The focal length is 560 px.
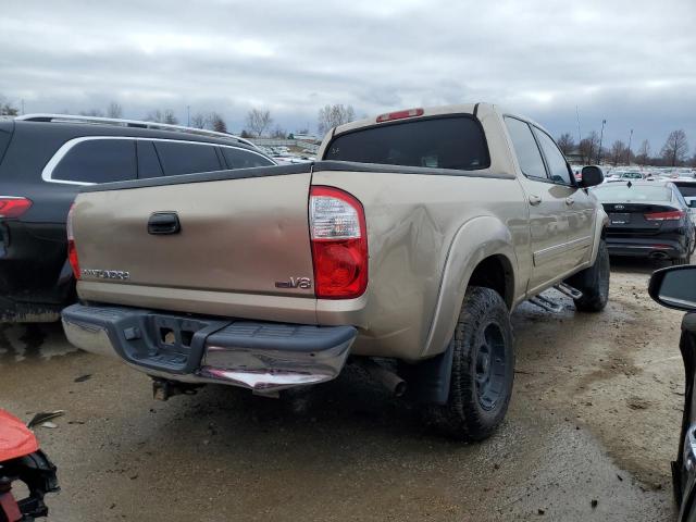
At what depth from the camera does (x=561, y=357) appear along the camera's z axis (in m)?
4.69

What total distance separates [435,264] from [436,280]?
7cm

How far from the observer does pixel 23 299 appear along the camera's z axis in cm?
426

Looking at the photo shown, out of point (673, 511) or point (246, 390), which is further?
point (246, 390)

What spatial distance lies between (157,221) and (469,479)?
2.01m

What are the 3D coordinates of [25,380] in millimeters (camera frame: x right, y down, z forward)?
(-2410, 890, 4180)

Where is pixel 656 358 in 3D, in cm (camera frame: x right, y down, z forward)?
(258, 82, 468)

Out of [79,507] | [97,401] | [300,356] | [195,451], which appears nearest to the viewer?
[300,356]

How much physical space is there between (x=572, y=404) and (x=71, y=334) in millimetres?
3107

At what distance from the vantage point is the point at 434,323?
261 cm

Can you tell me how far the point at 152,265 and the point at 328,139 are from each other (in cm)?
238

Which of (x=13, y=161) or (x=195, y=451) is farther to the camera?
(x=13, y=161)

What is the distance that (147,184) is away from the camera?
2820 millimetres

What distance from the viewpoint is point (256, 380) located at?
2281 mm

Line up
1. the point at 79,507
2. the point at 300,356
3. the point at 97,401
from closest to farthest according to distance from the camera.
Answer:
the point at 300,356 < the point at 79,507 < the point at 97,401

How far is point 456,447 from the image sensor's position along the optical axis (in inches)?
123

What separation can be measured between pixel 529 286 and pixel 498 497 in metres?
1.73

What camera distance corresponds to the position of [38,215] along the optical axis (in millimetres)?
4195

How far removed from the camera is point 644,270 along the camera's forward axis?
940 cm

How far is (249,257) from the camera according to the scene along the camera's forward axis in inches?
97.0

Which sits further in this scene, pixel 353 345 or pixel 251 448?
pixel 251 448

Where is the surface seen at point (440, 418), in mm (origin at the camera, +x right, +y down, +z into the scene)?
(493, 834, 2967)

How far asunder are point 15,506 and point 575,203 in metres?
4.70
